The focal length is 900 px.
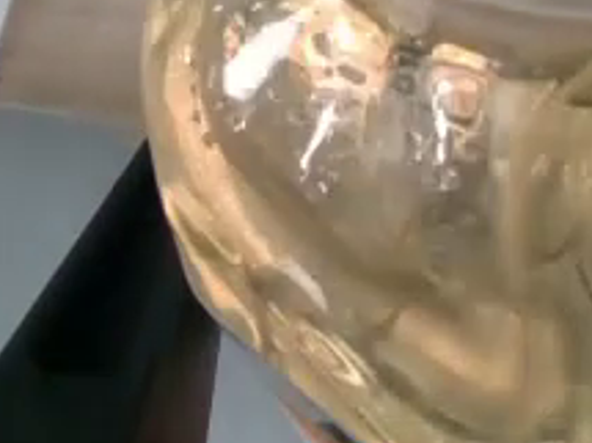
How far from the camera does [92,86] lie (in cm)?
59.7

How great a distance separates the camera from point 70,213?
1697 mm

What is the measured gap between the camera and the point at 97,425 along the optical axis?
3.18 inches

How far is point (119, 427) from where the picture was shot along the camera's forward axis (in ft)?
0.264
